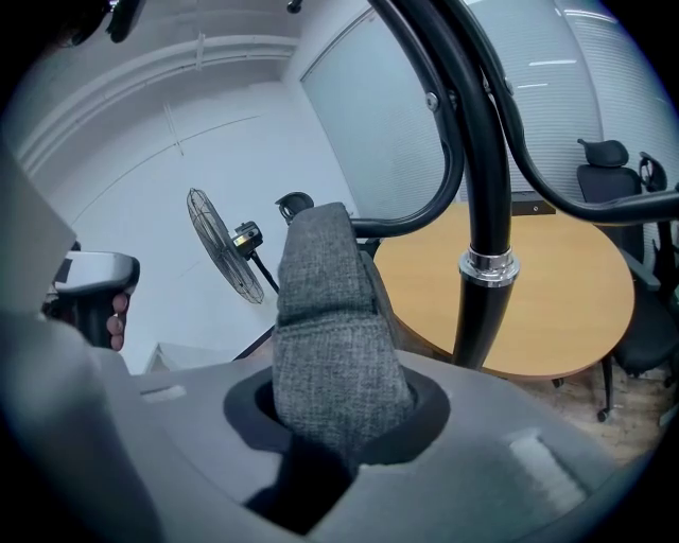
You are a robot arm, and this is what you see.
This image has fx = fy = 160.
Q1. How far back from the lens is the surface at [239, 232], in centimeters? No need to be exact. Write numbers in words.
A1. eighty centimetres

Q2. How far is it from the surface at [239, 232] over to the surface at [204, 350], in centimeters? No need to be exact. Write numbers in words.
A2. one hundred thirty-one centimetres

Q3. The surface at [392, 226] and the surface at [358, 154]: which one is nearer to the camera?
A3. the surface at [392, 226]

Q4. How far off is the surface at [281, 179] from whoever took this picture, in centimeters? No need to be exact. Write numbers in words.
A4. one hundred thirty-nine centimetres

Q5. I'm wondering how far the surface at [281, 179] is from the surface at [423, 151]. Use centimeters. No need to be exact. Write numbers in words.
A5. one hundred twenty-six centimetres

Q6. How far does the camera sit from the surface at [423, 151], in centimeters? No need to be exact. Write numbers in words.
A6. ninety-three centimetres

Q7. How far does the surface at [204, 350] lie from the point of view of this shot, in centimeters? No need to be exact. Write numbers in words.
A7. one hundred seventeen centimetres

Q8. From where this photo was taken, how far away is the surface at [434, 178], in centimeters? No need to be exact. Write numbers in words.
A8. one hundred one centimetres

